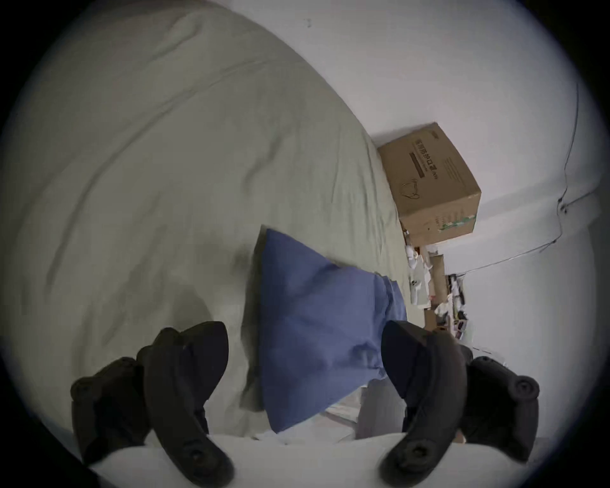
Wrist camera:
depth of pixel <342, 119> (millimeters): 543
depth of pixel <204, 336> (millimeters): 71
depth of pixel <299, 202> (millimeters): 217
